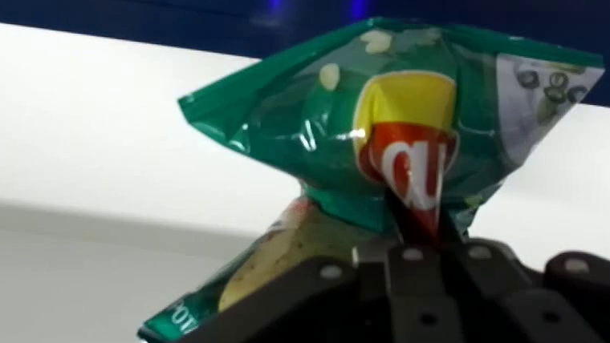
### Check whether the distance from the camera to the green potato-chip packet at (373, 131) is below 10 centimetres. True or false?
False.

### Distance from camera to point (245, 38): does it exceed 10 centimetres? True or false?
True.

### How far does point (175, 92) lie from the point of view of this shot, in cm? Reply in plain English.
Point (175, 92) sits 29.1 centimetres from the camera.

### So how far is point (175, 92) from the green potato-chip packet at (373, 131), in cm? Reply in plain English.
The distance separating point (175, 92) and the green potato-chip packet at (373, 131) is roughly 16.6 centimetres.

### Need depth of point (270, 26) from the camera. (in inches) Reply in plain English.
Point (270, 26) is at a depth of 10.4 inches.

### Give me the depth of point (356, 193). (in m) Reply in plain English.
In this image, the depth of point (356, 193) is roughly 0.163 metres.

